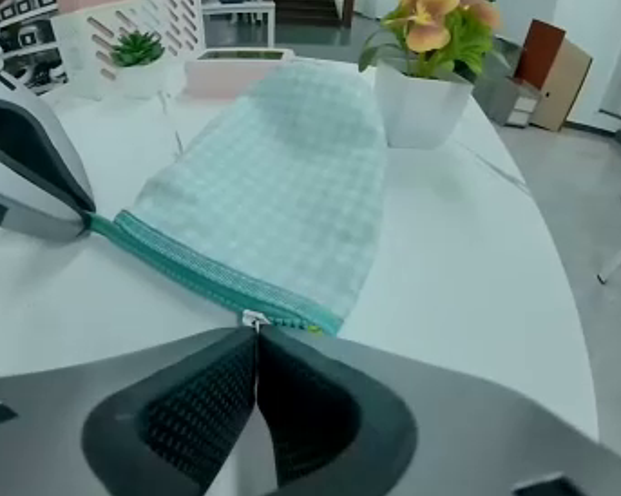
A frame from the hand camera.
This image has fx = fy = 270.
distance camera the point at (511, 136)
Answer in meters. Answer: 2.058 m from the camera.
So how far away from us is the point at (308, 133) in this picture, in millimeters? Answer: Estimated at 173 mm.
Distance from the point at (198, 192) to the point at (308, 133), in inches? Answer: roughly 3.4 in
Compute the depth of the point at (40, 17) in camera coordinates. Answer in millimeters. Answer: It's roughly 1276 mm from the lens.
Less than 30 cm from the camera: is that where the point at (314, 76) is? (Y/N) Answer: Y
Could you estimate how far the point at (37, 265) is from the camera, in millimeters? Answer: 119 mm, roughly.
